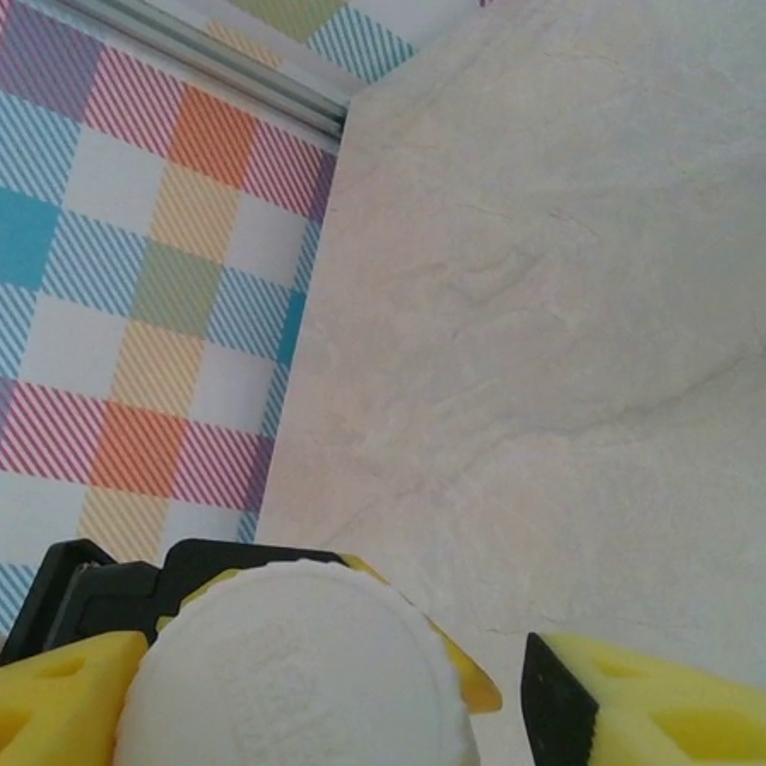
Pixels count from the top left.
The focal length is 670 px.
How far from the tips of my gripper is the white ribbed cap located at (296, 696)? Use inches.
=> Approx. 0.6 inches.
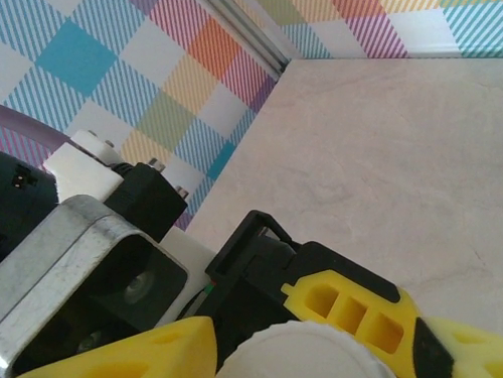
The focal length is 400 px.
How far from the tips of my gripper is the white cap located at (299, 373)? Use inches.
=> Approx. 0.6 inches.
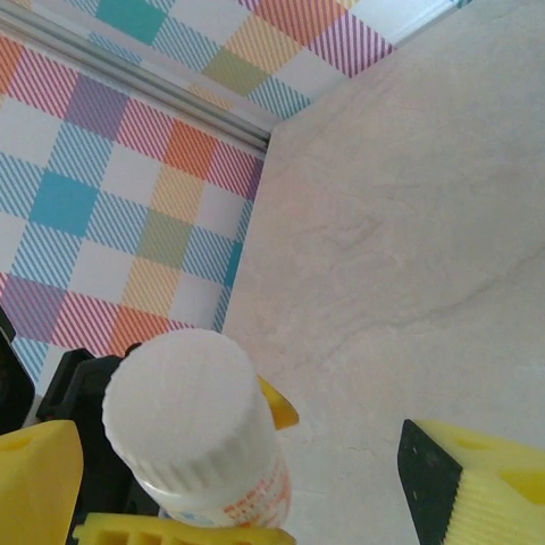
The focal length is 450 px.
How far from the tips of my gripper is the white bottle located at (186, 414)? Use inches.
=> Approx. 0.7 inches.
